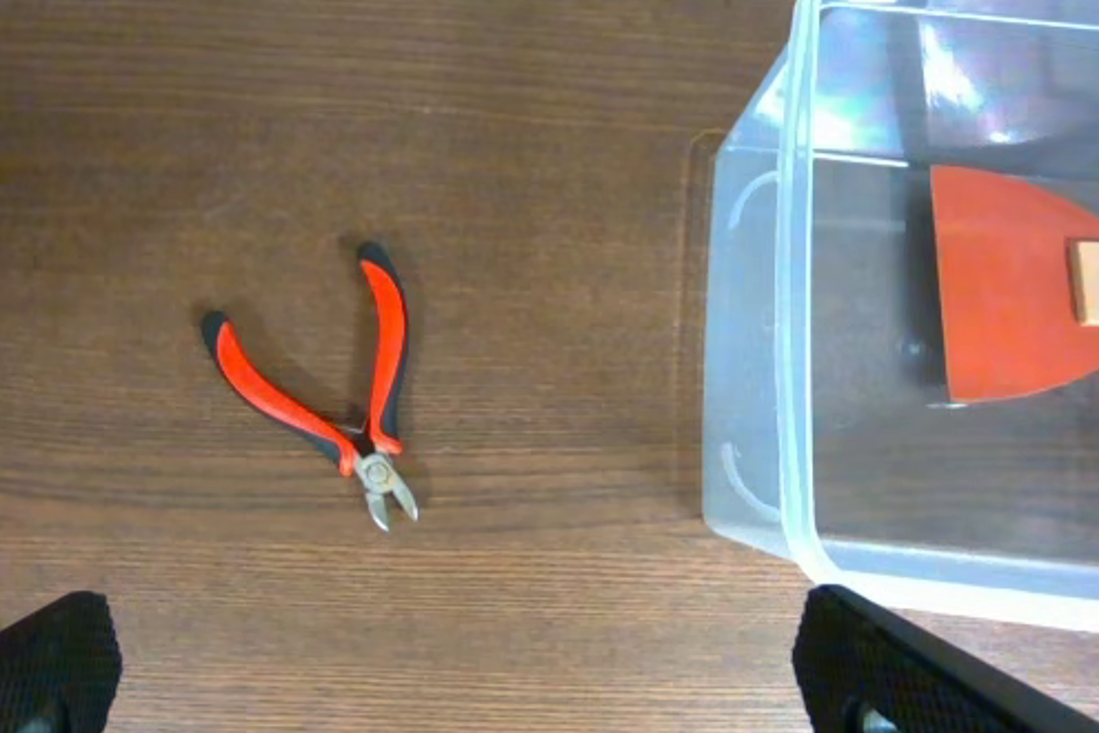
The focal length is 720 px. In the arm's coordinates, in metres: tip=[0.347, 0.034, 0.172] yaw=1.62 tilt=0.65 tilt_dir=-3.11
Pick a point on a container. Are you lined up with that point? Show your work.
Container: pixel (980, 511)
Going straight down, the gripper lands at: (453, 553)
Error right in the picture ≈ 0.208 m
Error up in the picture ≈ 0.017 m
Picture right, in the arm's axes = (cos(yaw), sin(yaw)) = (cos(1.62), sin(1.62)) = (-0.049, 0.999)
Picture up, in the arm's axes = (-sin(yaw), cos(yaw)) = (-0.999, -0.049)
Move = error right × picture right + error up × picture up = 0.208 × (-0.049, 0.999) + 0.017 × (-0.999, -0.049) = (-0.027, 0.207) m
Goal = tip + move = (0.347, 0.034) + (-0.027, 0.207) = (0.320, 0.241) m
Distance to move = √((-0.027)² + 0.207²) = 0.209 m
Lined up (within 0.02 m)? 0.209 ≥ 0.02, so no
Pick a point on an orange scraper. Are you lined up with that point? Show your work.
Orange scraper: pixel (1049, 289)
Going straight down, the gripper lands at: (453, 553)
Error right in the picture ≈ 0.247 m
Error up in the picture ≈ 0.108 m
Picture right, in the arm's axes = (cos(yaw), sin(yaw)) = (cos(1.62), sin(1.62)) = (-0.049, 0.999)
Picture up, in the arm's axes = (-sin(yaw), cos(yaw)) = (-0.999, -0.049)
Move = error right × picture right + error up × picture up = 0.247 × (-0.049, 0.999) + 0.108 × (-0.999, -0.049) = (-0.120, 0.241) m
Goal = tip + move = (0.347, 0.034) + (-0.120, 0.241) = (0.227, 0.275) m
Distance to move = √((-0.120)² + 0.241²) = 0.269 m
Lined up (within 0.02 m)? 0.269 ≥ 0.02, so no
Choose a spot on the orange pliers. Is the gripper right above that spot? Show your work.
Orange pliers: pixel (363, 447)
Going straight down, the gripper lands at: (453, 553)
Error right in the picture ≈ -0.034 m
Error up in the picture ≈ 0.039 m
Picture right, in the arm's axes = (cos(yaw), sin(yaw)) = (cos(1.62), sin(1.62)) = (-0.049, 0.999)
Picture up, in the arm's axes = (-sin(yaw), cos(yaw)) = (-0.999, -0.049)
Move = error right × picture right + error up × picture up = -0.034 × (-0.049, 0.999) + 0.039 × (-0.999, -0.049) = (-0.037, -0.036) m
Goal = tip + move = (0.347, 0.034) + (-0.037, -0.036) = (0.310, -0.002) m
Distance to move = √((-0.037)² + (-0.036)²) = 0.052 m
Lined up (within 0.02 m)? 0.052 ≥ 0.02, so no
